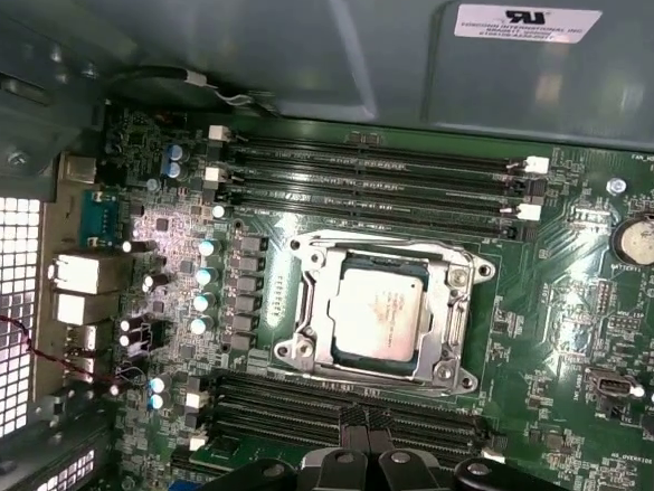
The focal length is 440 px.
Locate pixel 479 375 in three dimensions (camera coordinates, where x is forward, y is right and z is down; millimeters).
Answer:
(213, 75, 64)

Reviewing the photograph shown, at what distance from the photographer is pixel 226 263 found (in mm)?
235

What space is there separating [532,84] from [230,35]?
9.7cm

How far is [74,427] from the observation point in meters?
0.237

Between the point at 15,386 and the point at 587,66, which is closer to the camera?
the point at 587,66

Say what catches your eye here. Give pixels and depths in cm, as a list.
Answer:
- cpu cover (313,305): 22.2 cm
- coin battery (643,238): 19.1 cm

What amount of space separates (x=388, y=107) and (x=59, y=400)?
218 millimetres

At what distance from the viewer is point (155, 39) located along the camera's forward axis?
0.155 meters

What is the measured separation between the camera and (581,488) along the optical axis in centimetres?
20.6

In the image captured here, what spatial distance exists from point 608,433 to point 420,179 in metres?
0.150

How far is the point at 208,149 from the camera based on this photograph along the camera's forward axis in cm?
21.7

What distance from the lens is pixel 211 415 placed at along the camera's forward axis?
231mm

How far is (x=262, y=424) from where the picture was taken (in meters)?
0.231

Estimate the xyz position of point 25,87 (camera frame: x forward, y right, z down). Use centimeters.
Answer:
(16.3, -11.0, -5.7)

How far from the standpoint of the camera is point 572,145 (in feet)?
0.663

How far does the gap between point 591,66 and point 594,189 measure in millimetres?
98

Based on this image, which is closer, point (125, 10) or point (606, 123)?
point (125, 10)
